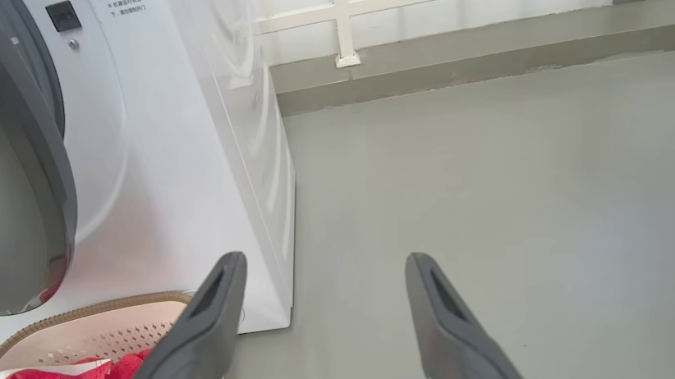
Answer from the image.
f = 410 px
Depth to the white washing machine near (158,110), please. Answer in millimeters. 387 mm
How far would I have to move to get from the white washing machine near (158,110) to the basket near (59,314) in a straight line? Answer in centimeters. 34.6 cm
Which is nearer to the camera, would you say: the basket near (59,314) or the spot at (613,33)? The basket near (59,314)
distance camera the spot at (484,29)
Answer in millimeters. 1433 mm
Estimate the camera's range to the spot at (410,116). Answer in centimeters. 118.3 cm
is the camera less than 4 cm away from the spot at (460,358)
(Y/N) N
